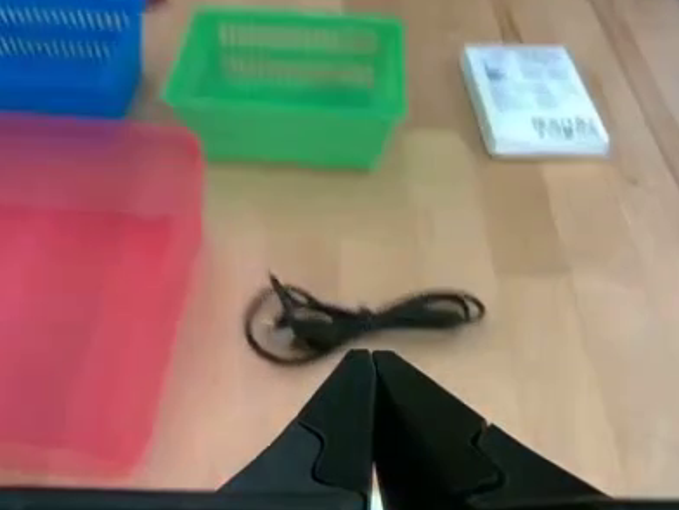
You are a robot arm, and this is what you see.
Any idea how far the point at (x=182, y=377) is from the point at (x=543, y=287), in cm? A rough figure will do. about 22 cm
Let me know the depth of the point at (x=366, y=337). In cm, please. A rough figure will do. about 32 cm
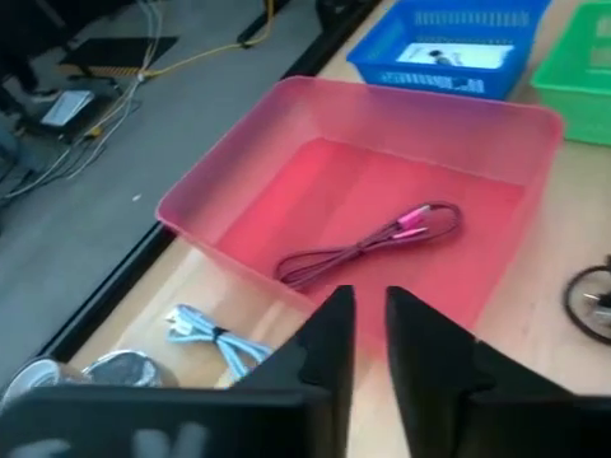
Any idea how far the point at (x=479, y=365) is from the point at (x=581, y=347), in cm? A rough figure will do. about 22 cm
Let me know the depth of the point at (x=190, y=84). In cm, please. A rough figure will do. about 273 cm
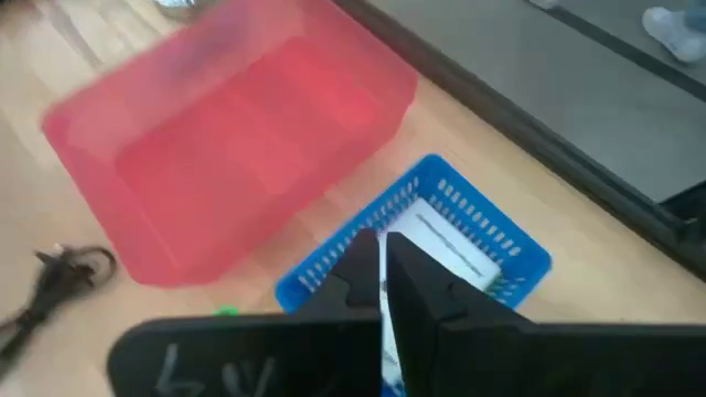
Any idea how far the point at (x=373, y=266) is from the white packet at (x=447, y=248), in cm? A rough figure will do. about 21 cm
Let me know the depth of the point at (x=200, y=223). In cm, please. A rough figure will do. about 31 cm
